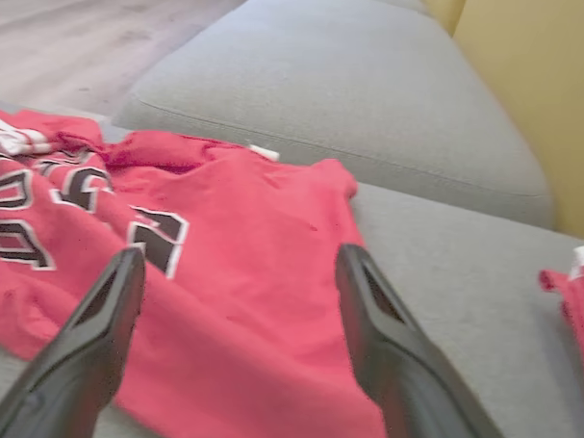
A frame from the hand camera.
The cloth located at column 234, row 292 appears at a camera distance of 224 mm.
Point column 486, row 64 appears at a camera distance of 1073 mm.
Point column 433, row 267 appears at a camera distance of 316 mm.
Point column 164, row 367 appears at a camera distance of 185 mm.
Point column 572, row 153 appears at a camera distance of 639 mm.
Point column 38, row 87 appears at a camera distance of 1318 mm.
